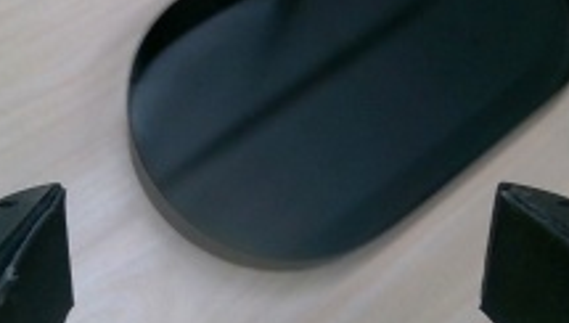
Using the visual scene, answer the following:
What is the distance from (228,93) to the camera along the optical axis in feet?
0.990

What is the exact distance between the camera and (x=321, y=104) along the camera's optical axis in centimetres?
31.3

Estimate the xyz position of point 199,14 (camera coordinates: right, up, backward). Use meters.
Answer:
(-0.046, 0.079, -0.308)

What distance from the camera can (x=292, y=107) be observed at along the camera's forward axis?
0.308 metres

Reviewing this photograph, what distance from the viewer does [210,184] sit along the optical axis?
28.3cm

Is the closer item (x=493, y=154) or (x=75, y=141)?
(x=75, y=141)

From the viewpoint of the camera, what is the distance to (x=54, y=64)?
28.7 cm

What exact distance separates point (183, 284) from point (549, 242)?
0.661 ft

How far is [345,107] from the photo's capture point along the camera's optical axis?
1.036 feet

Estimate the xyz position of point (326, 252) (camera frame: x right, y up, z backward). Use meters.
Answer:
(0.020, -0.045, -0.287)

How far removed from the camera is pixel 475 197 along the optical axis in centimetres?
31.6

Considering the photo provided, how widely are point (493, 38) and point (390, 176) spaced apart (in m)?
0.114

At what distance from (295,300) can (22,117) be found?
16.1cm

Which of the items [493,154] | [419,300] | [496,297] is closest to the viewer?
[496,297]

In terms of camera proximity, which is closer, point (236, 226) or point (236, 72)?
point (236, 226)

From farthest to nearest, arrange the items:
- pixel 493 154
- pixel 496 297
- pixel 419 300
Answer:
pixel 493 154, pixel 419 300, pixel 496 297

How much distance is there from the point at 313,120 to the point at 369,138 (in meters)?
0.031

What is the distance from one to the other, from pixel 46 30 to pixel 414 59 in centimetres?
20.3

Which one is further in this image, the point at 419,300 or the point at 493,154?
the point at 493,154

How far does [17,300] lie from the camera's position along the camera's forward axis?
0.241 feet

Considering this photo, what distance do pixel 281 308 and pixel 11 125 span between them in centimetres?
15.9

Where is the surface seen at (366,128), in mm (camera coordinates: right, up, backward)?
(43, 17, -315)

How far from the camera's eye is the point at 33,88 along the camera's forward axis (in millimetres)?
280
